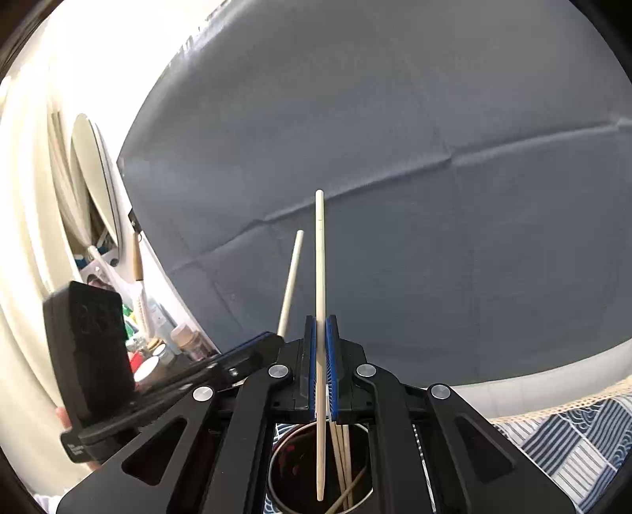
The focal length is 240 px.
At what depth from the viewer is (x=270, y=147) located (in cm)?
23.1

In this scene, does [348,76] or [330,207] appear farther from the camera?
[330,207]

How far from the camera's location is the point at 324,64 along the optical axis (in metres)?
0.165

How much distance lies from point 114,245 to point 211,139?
1.056 m

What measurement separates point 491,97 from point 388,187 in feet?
0.423

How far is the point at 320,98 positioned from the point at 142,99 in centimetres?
35.5

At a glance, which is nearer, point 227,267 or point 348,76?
point 348,76

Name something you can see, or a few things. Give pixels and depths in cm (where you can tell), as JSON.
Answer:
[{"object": "pale chopstick", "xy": [319, 277], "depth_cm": 13.4}, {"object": "blue-and-white patterned cloth", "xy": [572, 443]}]

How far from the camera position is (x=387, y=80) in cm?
15.3

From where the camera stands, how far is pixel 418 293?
0.238 meters

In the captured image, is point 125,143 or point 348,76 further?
point 125,143

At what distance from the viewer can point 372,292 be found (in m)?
0.263

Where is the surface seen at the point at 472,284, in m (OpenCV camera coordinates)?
(0.158, 0.021, 0.205)

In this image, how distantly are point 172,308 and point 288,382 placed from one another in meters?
0.657

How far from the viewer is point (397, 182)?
195 millimetres

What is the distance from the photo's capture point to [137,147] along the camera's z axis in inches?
13.32

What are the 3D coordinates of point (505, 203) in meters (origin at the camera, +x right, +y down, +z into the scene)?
(0.163, -0.051, 0.155)

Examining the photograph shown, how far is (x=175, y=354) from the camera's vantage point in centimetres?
63.2
